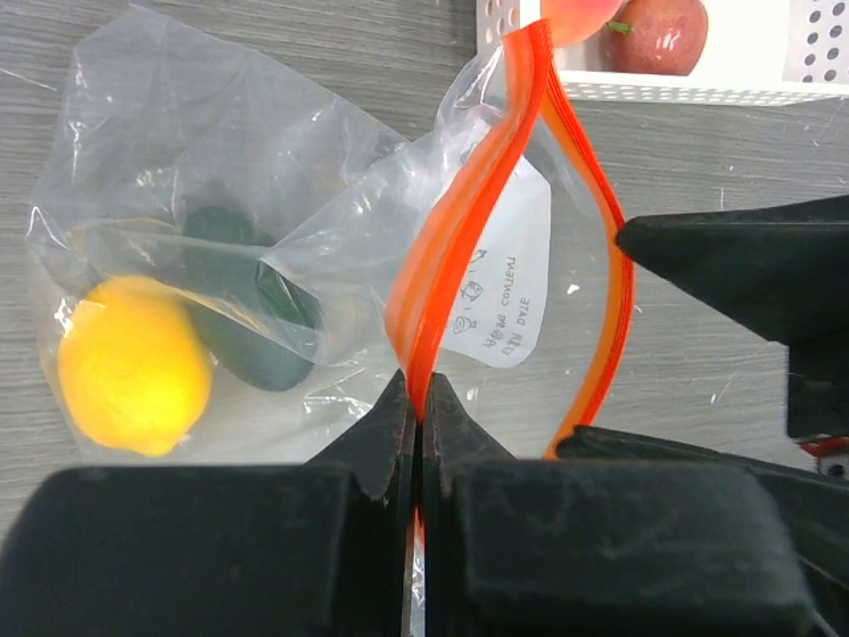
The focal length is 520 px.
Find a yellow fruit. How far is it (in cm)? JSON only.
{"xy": [134, 385], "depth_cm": 24.5}
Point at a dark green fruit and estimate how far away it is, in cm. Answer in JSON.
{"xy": [254, 333], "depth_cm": 28.7}
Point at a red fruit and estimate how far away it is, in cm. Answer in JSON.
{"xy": [657, 32], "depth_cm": 30.5}
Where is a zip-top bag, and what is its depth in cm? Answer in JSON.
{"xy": [161, 147], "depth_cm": 27.6}
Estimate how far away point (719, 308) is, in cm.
17.9
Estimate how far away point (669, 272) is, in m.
0.174
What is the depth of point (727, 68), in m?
0.388
